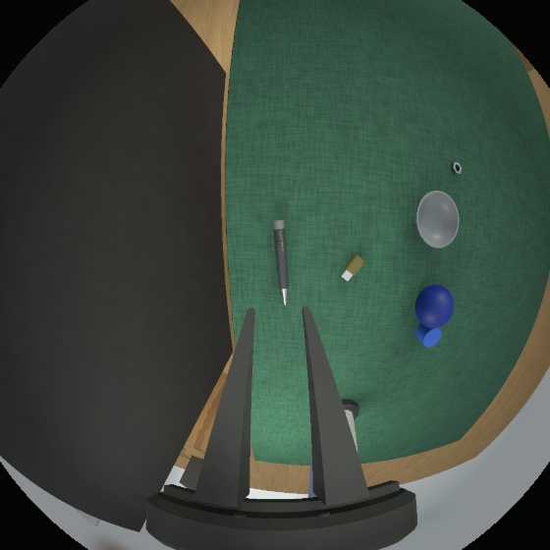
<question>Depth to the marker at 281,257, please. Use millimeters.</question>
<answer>Approx. 310 mm</answer>
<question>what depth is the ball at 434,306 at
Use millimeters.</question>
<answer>Approx. 247 mm</answer>
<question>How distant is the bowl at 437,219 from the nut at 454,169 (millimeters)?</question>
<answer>Approx. 101 mm</answer>
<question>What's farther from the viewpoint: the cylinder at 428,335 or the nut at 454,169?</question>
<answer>The cylinder</answer>
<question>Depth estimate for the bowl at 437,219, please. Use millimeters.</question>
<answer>Approx. 262 mm</answer>
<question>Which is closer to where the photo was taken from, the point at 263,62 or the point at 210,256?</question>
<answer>The point at 263,62</answer>
